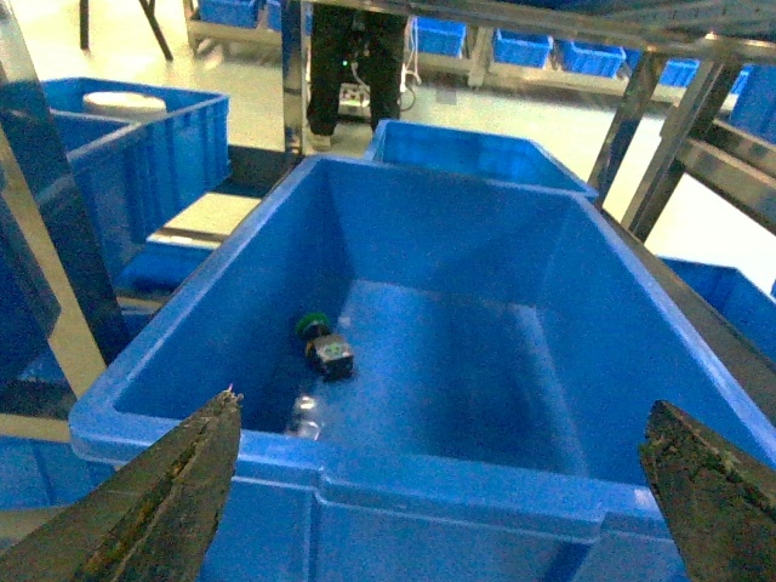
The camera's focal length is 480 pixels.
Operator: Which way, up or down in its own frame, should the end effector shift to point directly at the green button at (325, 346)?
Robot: Down.
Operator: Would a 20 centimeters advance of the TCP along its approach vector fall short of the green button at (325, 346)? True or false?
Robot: True.
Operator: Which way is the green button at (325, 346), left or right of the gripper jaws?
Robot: Left.
